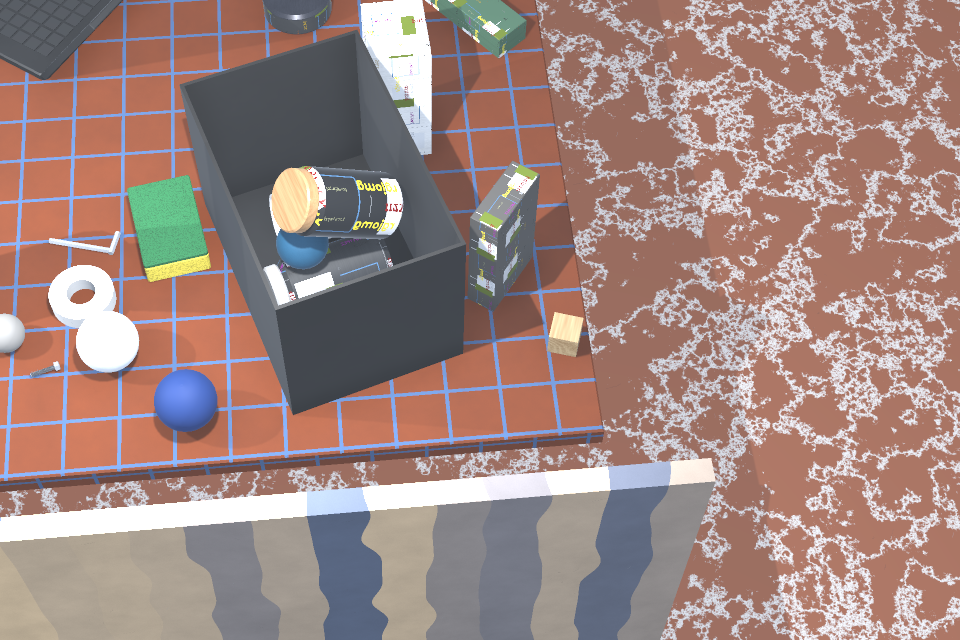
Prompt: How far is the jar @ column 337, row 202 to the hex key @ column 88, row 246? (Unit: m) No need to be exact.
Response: Around 0.3 metres, point to point.

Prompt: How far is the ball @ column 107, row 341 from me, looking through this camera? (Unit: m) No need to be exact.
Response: The ball @ column 107, row 341 sits about 1.7 metres away.

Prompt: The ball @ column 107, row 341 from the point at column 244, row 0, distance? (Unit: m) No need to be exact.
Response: I'd say 0.5 metres.

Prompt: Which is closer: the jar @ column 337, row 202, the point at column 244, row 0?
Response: Looks like the jar @ column 337, row 202.

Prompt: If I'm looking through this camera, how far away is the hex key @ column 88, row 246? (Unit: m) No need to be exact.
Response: The depth is 1.8 metres.

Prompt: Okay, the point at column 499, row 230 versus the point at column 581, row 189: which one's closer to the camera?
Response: The point at column 499, row 230 is the nearer one.

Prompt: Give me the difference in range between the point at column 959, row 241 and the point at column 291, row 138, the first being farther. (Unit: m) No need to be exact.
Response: 0.8 metres.

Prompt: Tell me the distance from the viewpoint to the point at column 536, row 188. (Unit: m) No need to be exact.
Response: About 1.7 metres from the camera.

